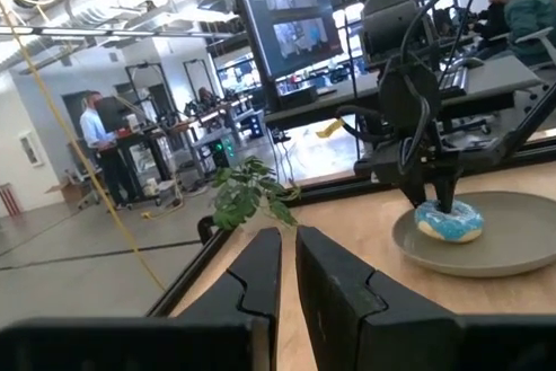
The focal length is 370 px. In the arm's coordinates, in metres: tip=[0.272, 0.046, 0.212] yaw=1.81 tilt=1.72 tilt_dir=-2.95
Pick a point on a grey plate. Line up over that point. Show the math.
Grey plate: pixel (518, 241)
Spot straight below the gripper: below the picture
Error right in the picture: about 0.247 m
Error up in the picture: about 0.287 m
Picture right, in the arm's axes = (cos(yaw), sin(yaw)) = (cos(1.81), sin(1.81)) = (-0.237, 0.972)
Picture up, in the arm's axes = (-sin(yaw), cos(yaw)) = (-0.972, -0.237)
Move = error right * picture right + error up * picture up = 0.247 * (-0.237, 0.972) + 0.287 * (-0.972, -0.237) = (-0.338, 0.172) m
Goal = tip + move = (0.272, 0.046) + (-0.338, 0.172) = (-0.066, 0.218) m
Length of the move = sqrt((-0.338)^2 + 0.172^2) = 0.379 m
Lined up before the move (within 0.02 m)? 0.379 >= 0.02, so no
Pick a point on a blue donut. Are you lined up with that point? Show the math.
Blue donut: pixel (449, 221)
Spot straight below the gripper: below the picture
Error right in the picture: about 0.192 m
Error up in the picture: about 0.323 m
Picture right, in the arm's axes = (cos(yaw), sin(yaw)) = (cos(1.81), sin(1.81)) = (-0.237, 0.972)
Picture up, in the arm's axes = (-sin(yaw), cos(yaw)) = (-0.972, -0.237)
Move = error right * picture right + error up * picture up = 0.192 * (-0.237, 0.972) + 0.323 * (-0.972, -0.237) = (-0.359, 0.110) m
Goal = tip + move = (0.272, 0.046) + (-0.359, 0.110) = (-0.087, 0.156) m
Length of the move = sqrt((-0.359)^2 + 0.110^2) = 0.375 m
Lined up (within 0.02 m)? 0.375 >= 0.02, so no
